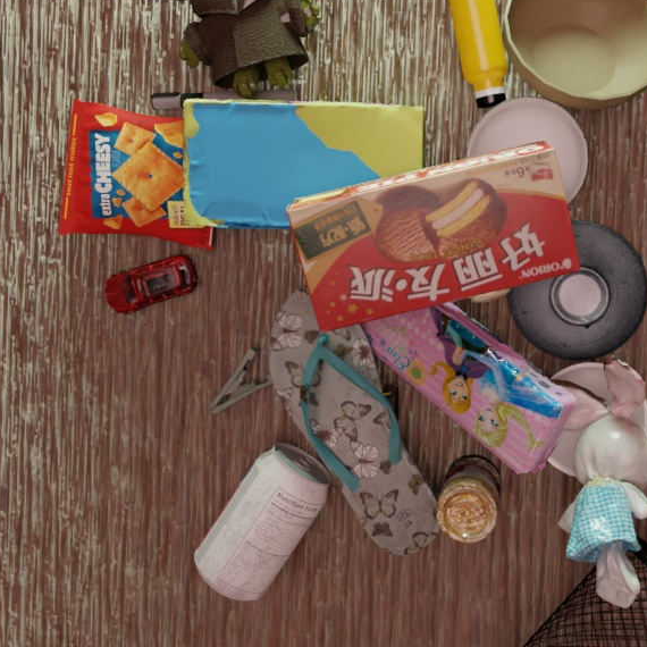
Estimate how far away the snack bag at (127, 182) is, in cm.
100.6
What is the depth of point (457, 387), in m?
0.925
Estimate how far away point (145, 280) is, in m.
0.997
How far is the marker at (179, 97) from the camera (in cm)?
101.2
